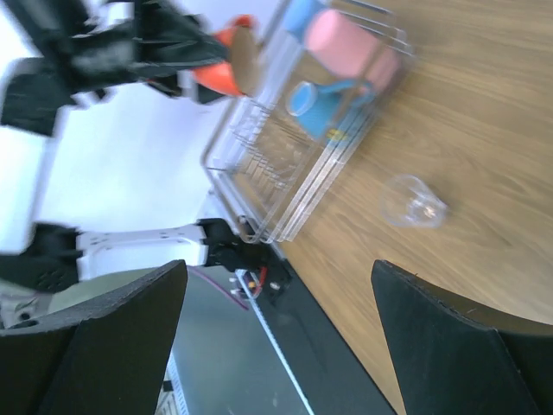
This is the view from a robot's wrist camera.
Can you tell how far point (276, 179) is from the camera? Tell me briefly. 28.8 inches from the camera.
Tell me: point (158, 87) or point (113, 113), which is nearer the camera? Tell me briefly. Point (158, 87), it seems.
the depth at point (56, 233)? Tell me briefly. Approximately 19.8 inches.
So how far away from us is point (288, 122) in this picture? Tell me briefly. Its depth is about 29.2 inches.
In this picture, how far from the camera is point (119, 331)? Tell me briefly. Somewhere near 3.3 inches.
